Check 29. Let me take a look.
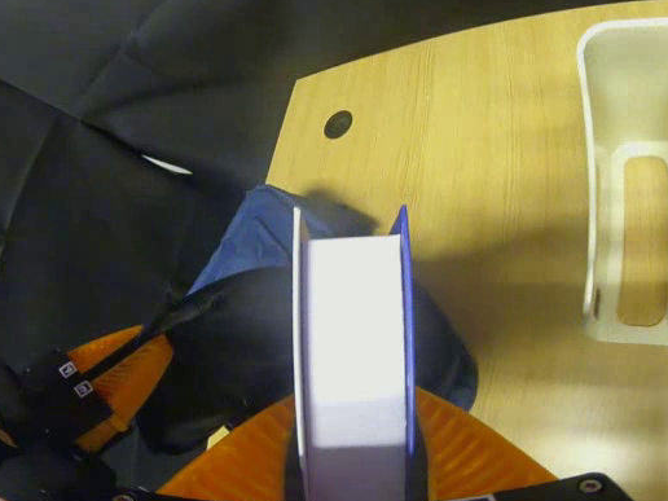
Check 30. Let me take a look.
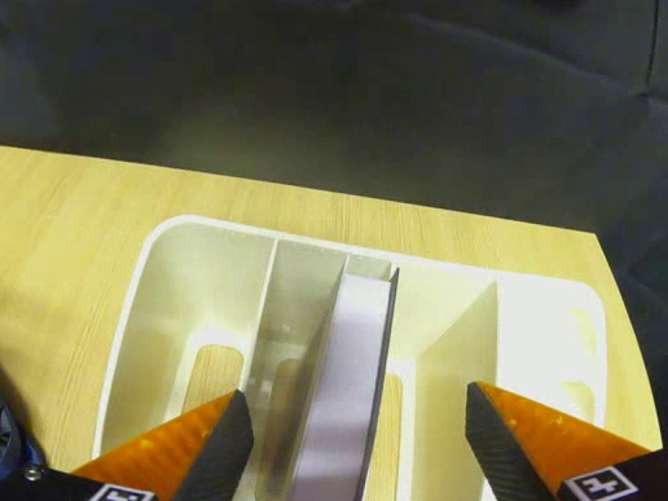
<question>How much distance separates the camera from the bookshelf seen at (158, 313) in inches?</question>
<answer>The bookshelf seen at (158, 313) sits about 11.5 in away.</answer>
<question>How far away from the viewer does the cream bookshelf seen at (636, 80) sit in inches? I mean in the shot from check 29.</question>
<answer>It's about 9.4 in away.</answer>
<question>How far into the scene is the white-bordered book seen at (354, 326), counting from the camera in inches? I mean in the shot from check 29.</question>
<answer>I'd estimate 4.8 in.</answer>
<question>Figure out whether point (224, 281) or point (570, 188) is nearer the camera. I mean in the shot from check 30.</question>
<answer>That would be point (224, 281).</answer>
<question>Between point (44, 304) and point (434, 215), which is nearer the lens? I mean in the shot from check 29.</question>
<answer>Point (434, 215).</answer>
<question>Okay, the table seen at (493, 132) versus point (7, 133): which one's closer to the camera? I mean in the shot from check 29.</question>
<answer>The table seen at (493, 132) is the nearer one.</answer>
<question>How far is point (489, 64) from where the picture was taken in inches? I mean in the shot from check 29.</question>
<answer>Close to 19.0 in.</answer>
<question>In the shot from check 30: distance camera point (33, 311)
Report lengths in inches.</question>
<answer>About 14.3 in.</answer>
